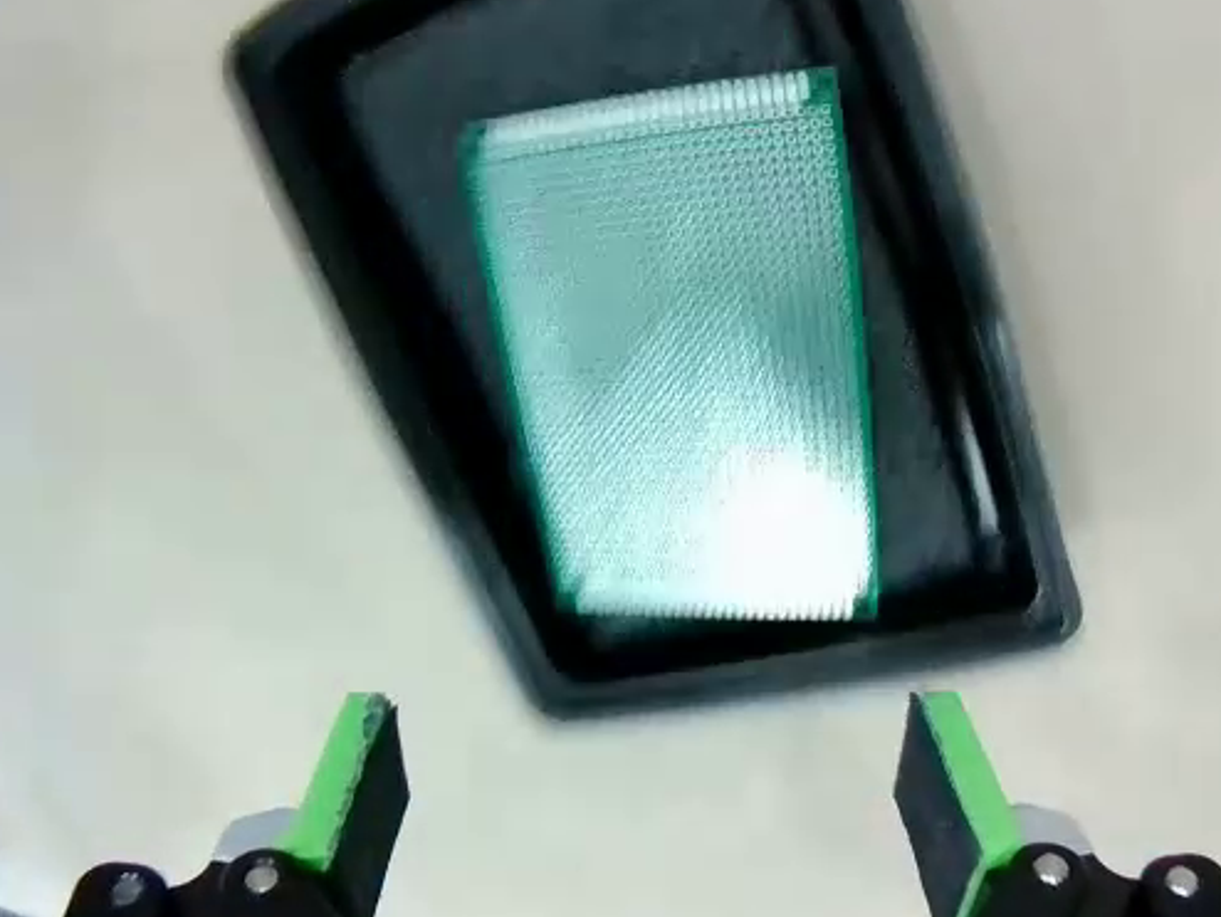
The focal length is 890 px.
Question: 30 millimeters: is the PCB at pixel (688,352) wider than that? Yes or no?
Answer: yes

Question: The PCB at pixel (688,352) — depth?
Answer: The PCB at pixel (688,352) sits about 18.4 centimeters away.

